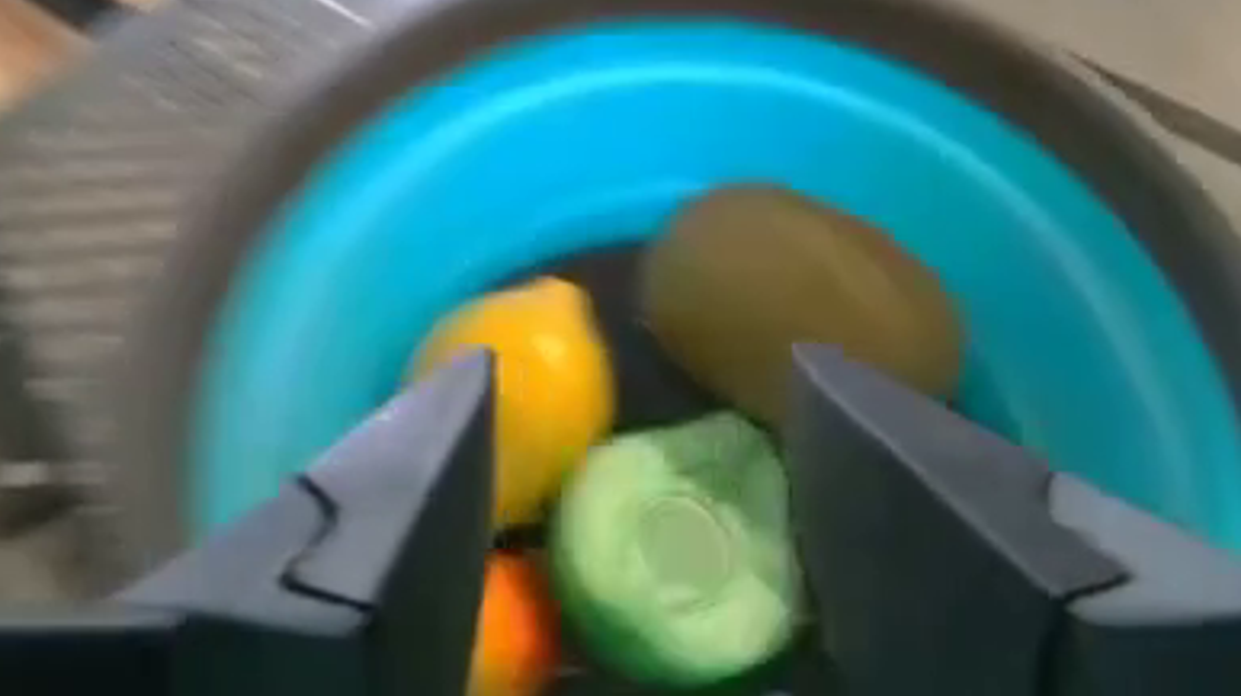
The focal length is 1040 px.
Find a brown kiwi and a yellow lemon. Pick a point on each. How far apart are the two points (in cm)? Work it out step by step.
Brown kiwi: at (796, 280), depth ≈ 21.6 cm
Yellow lemon: at (533, 380), depth ≈ 21.0 cm
Offset in the image plane ≈ 5.8 cm
Depth offset = 21.6 − 21.0 = 0.6 cm
Total distance = √(offset in the image plane² + depth offset²) = √(5.8² + 0.6²) = 5.8 cm
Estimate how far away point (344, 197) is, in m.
0.212
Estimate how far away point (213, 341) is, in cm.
18.3
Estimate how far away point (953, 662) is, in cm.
7.0
